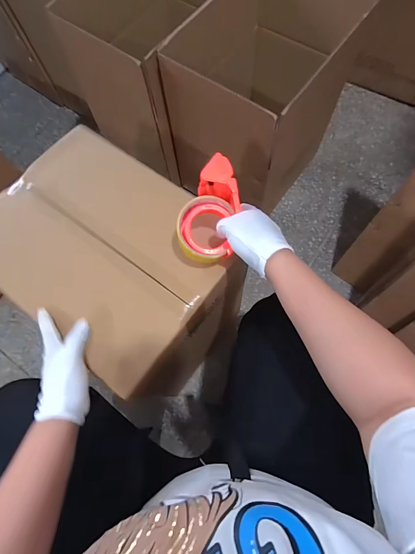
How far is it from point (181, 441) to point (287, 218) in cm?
72.3

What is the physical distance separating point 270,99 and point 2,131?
0.984 meters

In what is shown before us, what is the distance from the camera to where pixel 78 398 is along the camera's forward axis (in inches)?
14.71

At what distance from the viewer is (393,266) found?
766 mm

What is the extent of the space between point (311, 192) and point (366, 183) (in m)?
0.182

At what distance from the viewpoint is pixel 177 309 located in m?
0.460

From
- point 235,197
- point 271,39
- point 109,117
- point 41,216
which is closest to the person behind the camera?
point 235,197

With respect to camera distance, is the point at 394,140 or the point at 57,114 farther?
the point at 57,114

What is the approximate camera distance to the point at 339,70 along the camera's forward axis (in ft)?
2.643

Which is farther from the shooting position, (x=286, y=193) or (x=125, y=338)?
(x=286, y=193)

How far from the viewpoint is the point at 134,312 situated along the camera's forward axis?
1.523ft

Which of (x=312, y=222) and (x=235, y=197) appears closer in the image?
(x=235, y=197)

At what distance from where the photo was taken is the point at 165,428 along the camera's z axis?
801 millimetres

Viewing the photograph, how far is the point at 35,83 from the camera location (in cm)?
125.7

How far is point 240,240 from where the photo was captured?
39.1 centimetres

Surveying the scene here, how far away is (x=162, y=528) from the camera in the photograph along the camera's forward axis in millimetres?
229

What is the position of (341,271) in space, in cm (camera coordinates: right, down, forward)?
(39.1, -1.6, 90.0)

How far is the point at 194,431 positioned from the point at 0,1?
1.299m

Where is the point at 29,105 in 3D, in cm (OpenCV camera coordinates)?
(-68.8, -66.3, 119.4)

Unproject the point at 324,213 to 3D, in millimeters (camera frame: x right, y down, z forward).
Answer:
(378, -203, 997)

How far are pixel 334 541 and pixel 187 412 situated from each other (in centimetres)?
66.5

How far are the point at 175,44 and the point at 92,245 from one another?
49.5 centimetres

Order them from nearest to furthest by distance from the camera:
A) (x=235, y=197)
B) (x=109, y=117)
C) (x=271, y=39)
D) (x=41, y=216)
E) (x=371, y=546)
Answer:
(x=371, y=546), (x=235, y=197), (x=41, y=216), (x=109, y=117), (x=271, y=39)
